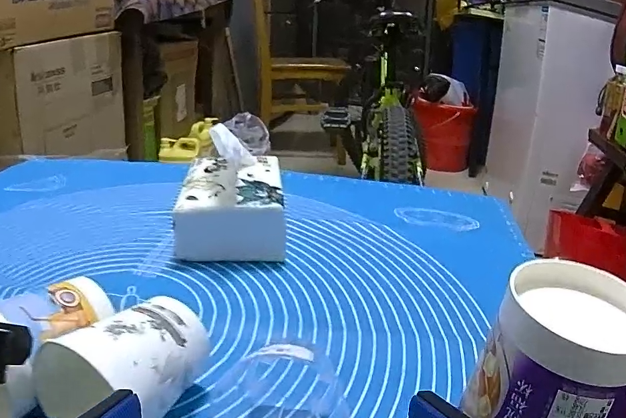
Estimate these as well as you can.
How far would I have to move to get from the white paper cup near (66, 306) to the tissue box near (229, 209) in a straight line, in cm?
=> approx. 16 centimeters
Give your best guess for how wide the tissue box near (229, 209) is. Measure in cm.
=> approx. 9 centimeters
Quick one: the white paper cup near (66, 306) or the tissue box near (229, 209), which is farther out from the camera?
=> the tissue box
